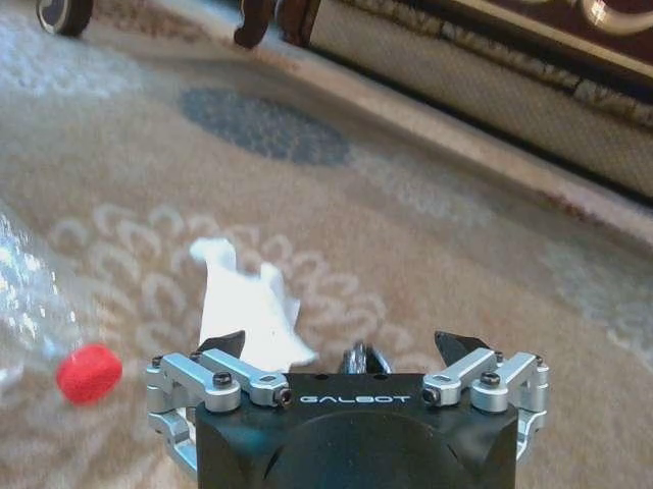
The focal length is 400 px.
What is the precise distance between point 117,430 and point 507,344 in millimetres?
410

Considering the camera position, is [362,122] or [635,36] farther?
[362,122]

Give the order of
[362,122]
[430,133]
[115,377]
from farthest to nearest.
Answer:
[430,133] > [362,122] > [115,377]

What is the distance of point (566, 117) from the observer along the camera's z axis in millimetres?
1502

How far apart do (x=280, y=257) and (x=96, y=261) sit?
185mm

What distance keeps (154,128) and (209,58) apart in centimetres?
60.1

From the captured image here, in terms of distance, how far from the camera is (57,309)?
28.9cm

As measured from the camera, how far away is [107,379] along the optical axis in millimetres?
235

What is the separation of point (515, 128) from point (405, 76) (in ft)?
1.650

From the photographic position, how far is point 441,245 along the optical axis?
629 mm

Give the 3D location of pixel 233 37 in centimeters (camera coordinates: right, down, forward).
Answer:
(-33.8, -80.1, 150.4)

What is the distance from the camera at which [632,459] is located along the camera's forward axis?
14.93 inches

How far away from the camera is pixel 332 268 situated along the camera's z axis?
473 millimetres

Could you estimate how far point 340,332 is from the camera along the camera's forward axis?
1.273 ft

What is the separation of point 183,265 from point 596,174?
67.12 inches

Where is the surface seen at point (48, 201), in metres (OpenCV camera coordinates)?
(-0.277, -0.047, 0.399)

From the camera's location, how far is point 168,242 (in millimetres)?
410

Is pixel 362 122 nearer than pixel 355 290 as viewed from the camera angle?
No

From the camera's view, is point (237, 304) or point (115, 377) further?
point (237, 304)

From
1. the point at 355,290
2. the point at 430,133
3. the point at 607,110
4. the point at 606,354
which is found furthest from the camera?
the point at 607,110

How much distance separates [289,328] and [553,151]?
162.2 centimetres

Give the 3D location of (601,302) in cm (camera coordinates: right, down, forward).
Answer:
(46.2, 9.0, 65.5)

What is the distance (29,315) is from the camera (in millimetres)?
278
